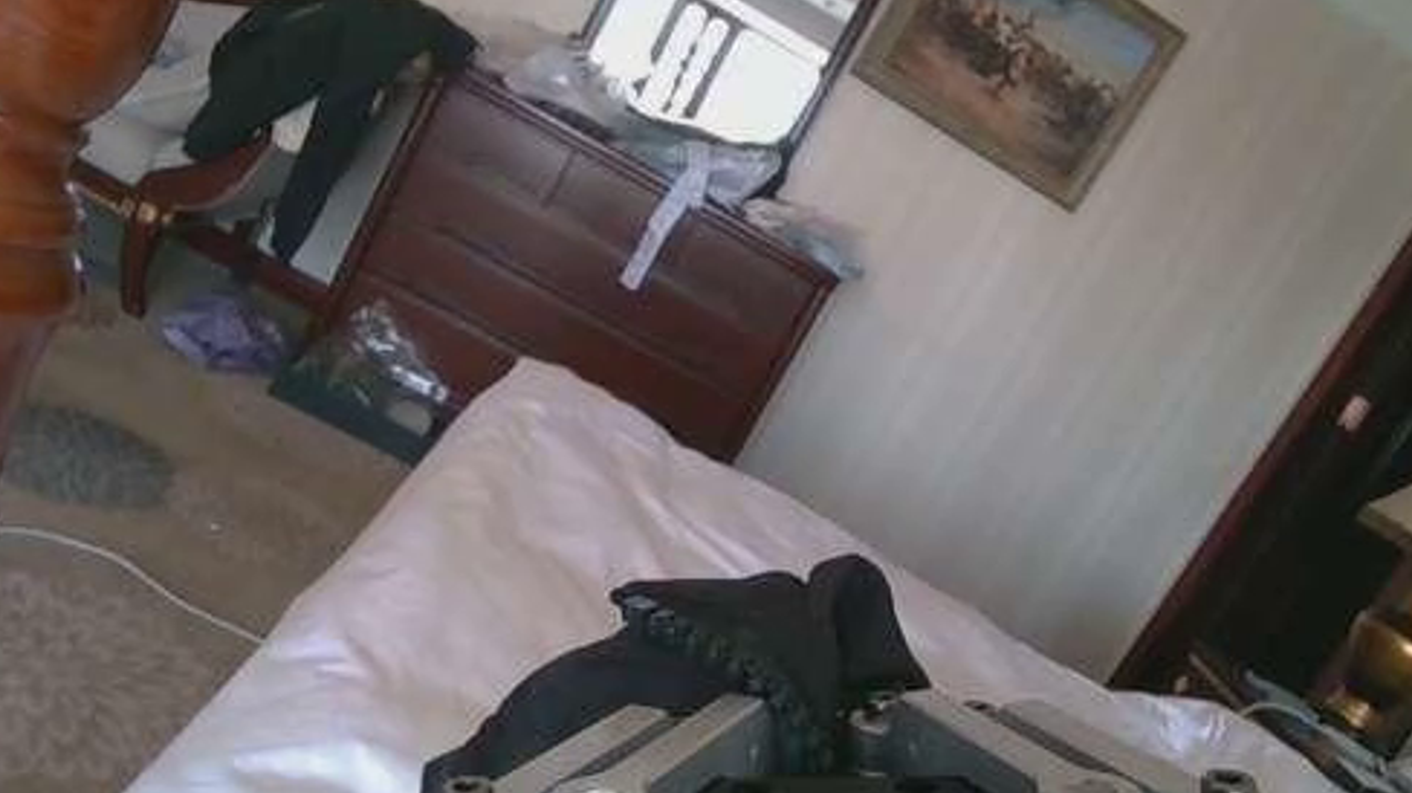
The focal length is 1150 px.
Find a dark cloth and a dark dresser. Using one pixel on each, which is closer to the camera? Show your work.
Dark cloth: pixel (334, 41), depth: about 250.9 cm
Dark dresser: pixel (502, 230), depth: about 296.1 cm
Depths: 250.9 < 296.1
Closer: dark cloth
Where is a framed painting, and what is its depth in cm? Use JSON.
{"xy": [1005, 41], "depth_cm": 338.0}
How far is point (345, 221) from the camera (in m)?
3.043
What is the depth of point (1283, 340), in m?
3.656
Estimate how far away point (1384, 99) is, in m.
3.498
